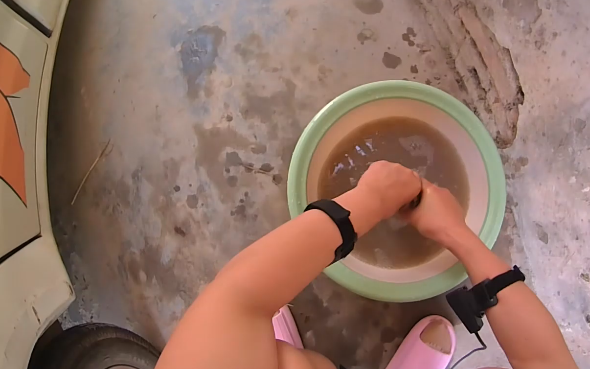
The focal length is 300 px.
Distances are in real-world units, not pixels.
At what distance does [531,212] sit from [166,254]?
0.776 metres

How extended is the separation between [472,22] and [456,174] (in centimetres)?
31.0

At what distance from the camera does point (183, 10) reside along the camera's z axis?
0.723 metres

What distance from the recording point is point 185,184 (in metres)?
0.650

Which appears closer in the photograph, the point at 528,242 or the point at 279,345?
the point at 279,345

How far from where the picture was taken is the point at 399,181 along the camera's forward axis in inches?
15.50

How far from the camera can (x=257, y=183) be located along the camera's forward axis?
24.65 inches

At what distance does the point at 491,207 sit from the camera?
435 millimetres

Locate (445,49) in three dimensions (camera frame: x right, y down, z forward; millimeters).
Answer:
(344, -316, 591)

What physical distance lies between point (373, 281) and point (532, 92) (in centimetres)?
40.5

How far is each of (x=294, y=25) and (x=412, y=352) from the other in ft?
2.532

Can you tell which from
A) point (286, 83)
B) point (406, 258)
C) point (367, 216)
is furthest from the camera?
point (286, 83)

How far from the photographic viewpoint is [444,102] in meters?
0.467

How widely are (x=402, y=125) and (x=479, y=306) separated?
363 millimetres

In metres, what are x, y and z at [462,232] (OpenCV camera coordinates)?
(0.218, 0.067, 0.352)

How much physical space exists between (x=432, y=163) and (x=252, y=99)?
40.5cm

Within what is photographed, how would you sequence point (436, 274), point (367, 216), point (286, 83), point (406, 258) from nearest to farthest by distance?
point (367, 216) < point (436, 274) < point (406, 258) < point (286, 83)

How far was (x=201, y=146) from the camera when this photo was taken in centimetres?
65.7

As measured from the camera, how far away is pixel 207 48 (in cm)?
69.0

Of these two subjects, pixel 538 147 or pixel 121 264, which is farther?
pixel 121 264

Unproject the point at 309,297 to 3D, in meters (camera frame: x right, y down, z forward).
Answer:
(0.024, 0.225, 0.576)

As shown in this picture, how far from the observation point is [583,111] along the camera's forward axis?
25.2 centimetres

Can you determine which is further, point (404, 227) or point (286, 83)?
point (286, 83)
